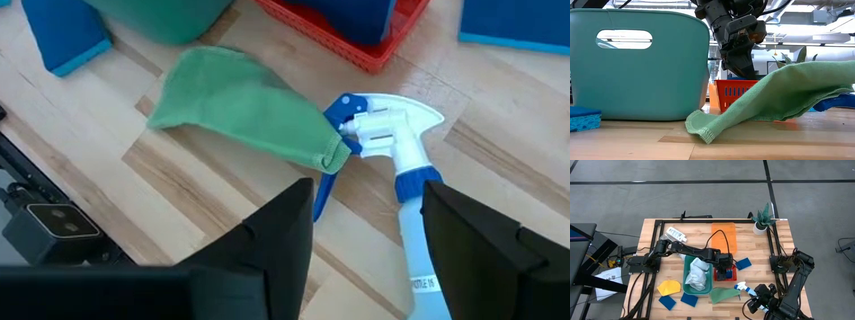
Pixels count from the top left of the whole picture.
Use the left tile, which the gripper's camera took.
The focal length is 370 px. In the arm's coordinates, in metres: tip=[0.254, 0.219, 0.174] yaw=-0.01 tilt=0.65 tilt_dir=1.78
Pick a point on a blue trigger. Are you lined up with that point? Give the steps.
Blue trigger: at (348, 107)
Spot straight below the gripper: (387, 219)
Error right in the picture ≈ -0.025 m
Error up in the picture ≈ 0.080 m
Picture right, in the arm's axes = (cos(yaw), sin(yaw)) = (cos(-0.01), sin(-0.01)) = (1.000, -0.010)
Picture up, in the arm's axes = (-sin(yaw), cos(yaw)) = (0.010, 1.000)
Move = error right × picture right + error up × picture up = -0.025 × (1.000, -0.010) + 0.080 × (0.010, 1.000) = (-0.024, 0.080) m
Target = tip + move = (0.254, 0.219) + (-0.024, 0.080) = (0.230, 0.299) m
Length of the move = √((-0.024)² + 0.080²) = 0.084 m
Lined up (within 0.02 m)? 0.084 ≥ 0.02, so no
